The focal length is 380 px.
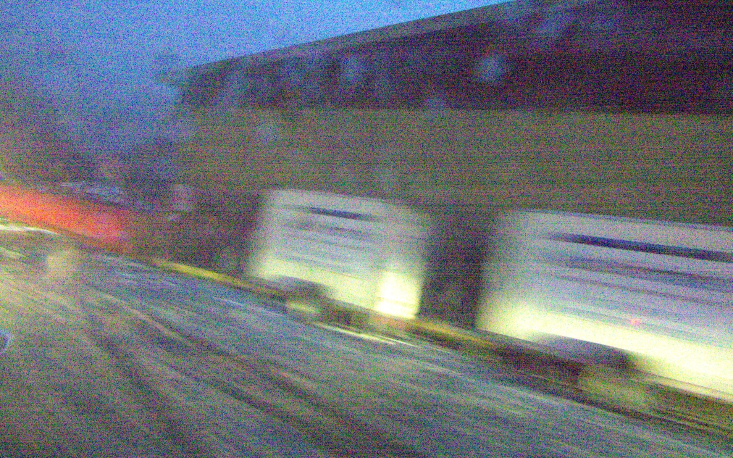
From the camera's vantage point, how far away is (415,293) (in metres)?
6.90

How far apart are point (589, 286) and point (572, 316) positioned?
1.44 feet

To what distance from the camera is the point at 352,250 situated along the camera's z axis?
6.59 m

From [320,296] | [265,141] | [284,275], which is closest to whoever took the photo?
[320,296]

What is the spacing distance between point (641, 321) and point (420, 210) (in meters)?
3.49

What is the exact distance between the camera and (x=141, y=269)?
11.1 m

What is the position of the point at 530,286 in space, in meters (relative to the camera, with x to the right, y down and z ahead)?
(2.30, 0.63, 5.32)

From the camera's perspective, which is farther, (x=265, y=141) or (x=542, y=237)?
(x=265, y=141)

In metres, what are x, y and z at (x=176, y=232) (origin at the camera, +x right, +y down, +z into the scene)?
(-6.02, -0.20, 11.85)

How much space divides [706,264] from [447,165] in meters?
4.64

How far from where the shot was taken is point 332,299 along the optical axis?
6.57m

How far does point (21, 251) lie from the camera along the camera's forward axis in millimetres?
10563

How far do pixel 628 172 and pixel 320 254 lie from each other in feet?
18.3

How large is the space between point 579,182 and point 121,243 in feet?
46.5

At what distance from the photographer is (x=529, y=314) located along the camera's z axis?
5275mm

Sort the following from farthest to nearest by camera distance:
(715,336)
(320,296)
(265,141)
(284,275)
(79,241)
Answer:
(79,241) > (265,141) > (284,275) > (320,296) > (715,336)

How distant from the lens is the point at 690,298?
4.45 metres

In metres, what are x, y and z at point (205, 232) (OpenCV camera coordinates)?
(-4.86, -0.20, 11.26)

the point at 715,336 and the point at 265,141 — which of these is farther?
the point at 265,141

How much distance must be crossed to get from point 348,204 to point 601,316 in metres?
4.16

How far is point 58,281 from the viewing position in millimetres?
7068

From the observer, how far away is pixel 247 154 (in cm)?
1064

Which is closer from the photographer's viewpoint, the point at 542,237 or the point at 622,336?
the point at 622,336
